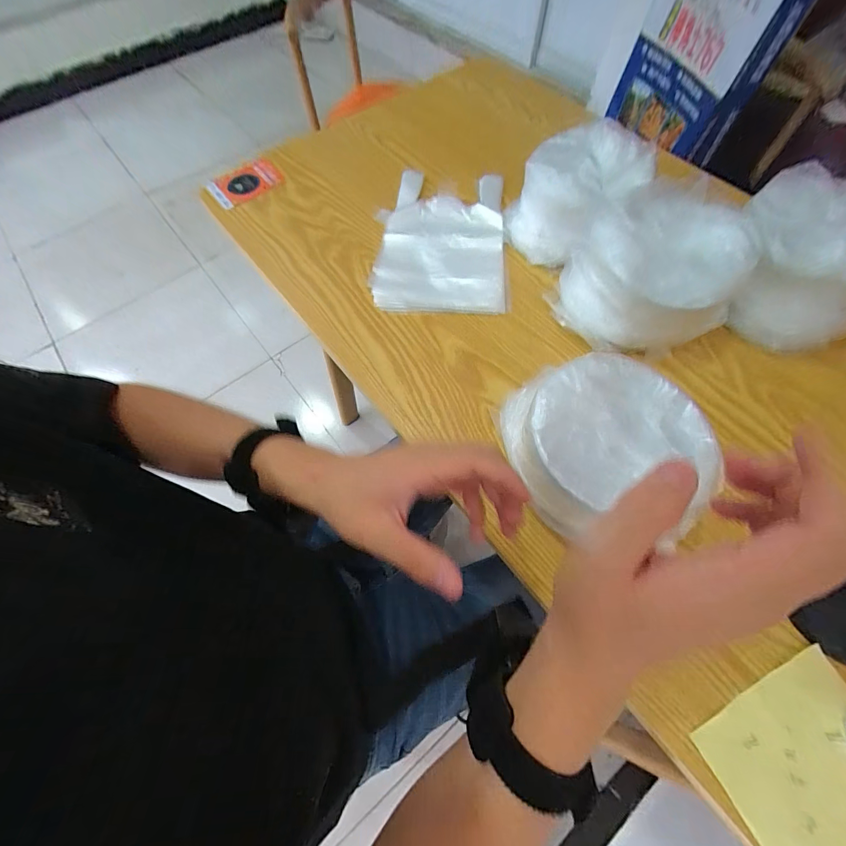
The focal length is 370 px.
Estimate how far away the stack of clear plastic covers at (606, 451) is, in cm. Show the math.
Opposite edges: (504, 450), (720, 450)
True span ≈ 19.2 cm
Span in the image = 720 − 504 = 216 px
Distance from the camera = focal length × true span ÷ span in the image = 370 × 19.2 ÷ 216 = 32.9 cm
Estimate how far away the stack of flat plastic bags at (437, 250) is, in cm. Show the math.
Opposite edges: (408, 169), (408, 312)
True span ≈ 19.7 cm
Span in the image = 312 − 169 = 143 px
Distance from the camera = focal length × true span ÷ span in the image = 370 × 19.7 ÷ 143 = 51.0 cm
